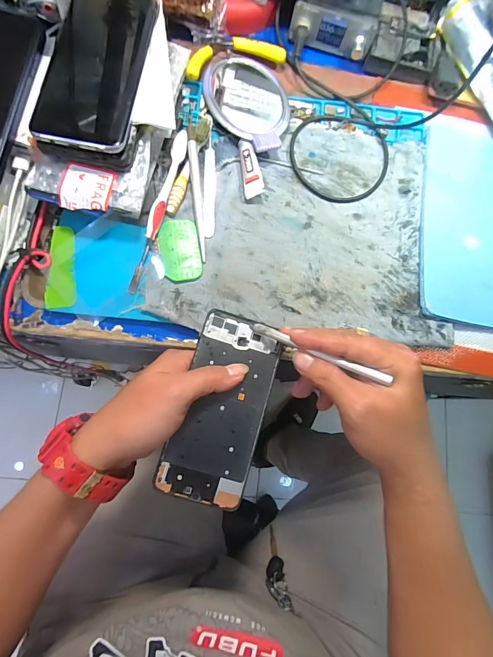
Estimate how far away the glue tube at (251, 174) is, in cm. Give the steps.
Edges: (245, 140), (253, 198)
True size parallel to the image plane ≈ 5.5 cm
Apparent size = √((253 − 245)² + (198 − 140)²) = 59 px
Focal length ≈ 350 px
Distance = focal length × true size / apparent size = 350 × 5.5 / 59 = 32.6 cm
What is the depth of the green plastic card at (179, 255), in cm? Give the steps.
Edges: (171, 219), (185, 282)
True size parallel to the image plane ≈ 5.9 cm
Apparent size = √((185 − 171)² + (282 − 219)²) = 65 px
Distance = focal length × true size / apparent size = 350 × 5.9 / 65 = 31.8 cm
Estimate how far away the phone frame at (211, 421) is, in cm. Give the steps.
Edges: (247, 320), (193, 501)
True size parallel to the image plane ≈ 15.9 cm
Apparent size = √((247 − 193)² + (501 − 320)²) = 189 px
Distance = focal length × true size / apparent size = 350 × 15.9 / 189 = 29.4 cm
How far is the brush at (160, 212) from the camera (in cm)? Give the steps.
Edges: (185, 131), (130, 294)
True size parallel to the image plane ≈ 15.4 cm
Apparent size = √((185 − 130)² + (294 − 131)²) = 172 px
Distance = focal length × true size / apparent size = 350 × 15.4 / 172 = 31.3 cm
